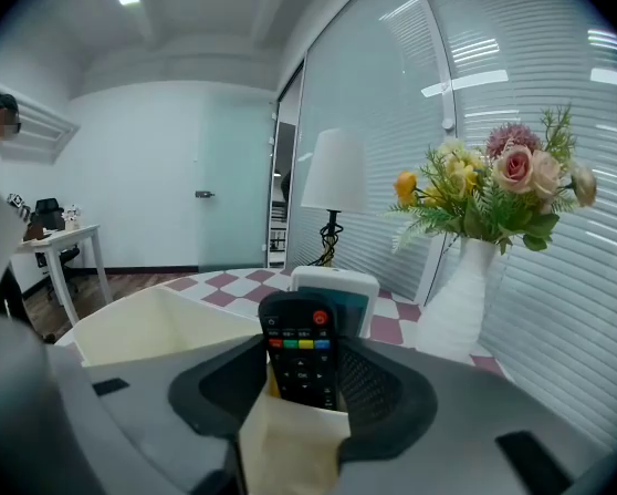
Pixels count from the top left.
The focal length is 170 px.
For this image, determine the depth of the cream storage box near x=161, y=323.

160mm

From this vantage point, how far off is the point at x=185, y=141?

1512mm

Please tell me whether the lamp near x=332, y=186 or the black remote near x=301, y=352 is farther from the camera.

the lamp

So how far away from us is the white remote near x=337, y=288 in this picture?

103mm

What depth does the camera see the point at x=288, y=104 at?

1822mm

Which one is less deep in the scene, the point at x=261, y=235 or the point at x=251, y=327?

the point at x=251, y=327

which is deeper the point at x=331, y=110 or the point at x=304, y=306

the point at x=331, y=110

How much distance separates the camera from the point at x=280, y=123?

1913mm

